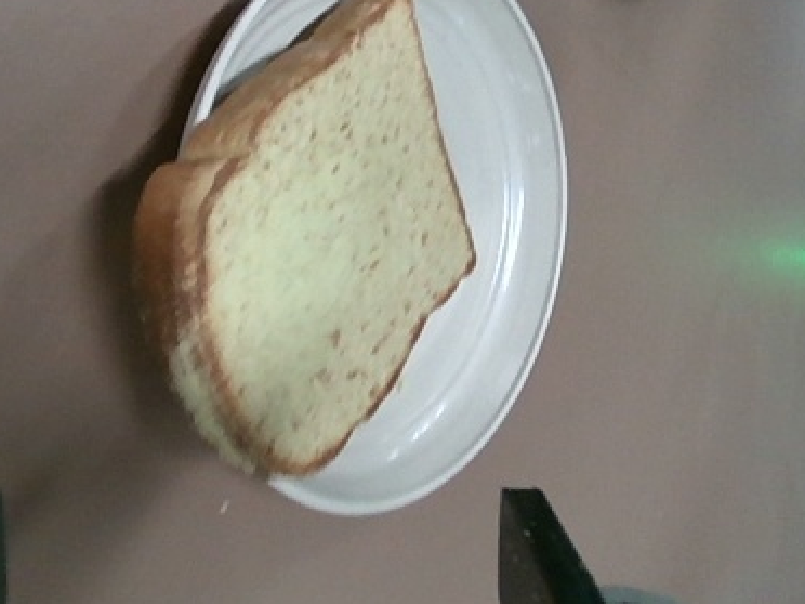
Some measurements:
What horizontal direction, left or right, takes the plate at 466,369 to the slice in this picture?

left

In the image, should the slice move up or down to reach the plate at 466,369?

down

